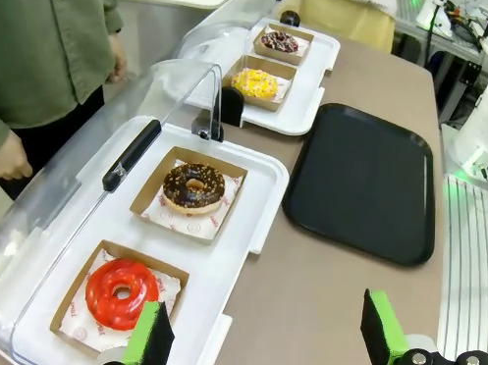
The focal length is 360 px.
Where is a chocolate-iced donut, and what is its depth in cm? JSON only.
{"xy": [193, 186], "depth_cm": 52.5}
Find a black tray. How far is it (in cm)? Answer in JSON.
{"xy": [361, 189], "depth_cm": 59.9}
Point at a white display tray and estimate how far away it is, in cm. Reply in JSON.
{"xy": [294, 118], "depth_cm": 68.9}
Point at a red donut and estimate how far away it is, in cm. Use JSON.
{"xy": [117, 314], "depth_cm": 38.5}
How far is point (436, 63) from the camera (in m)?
1.491
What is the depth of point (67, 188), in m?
0.506
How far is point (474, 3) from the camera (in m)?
1.553
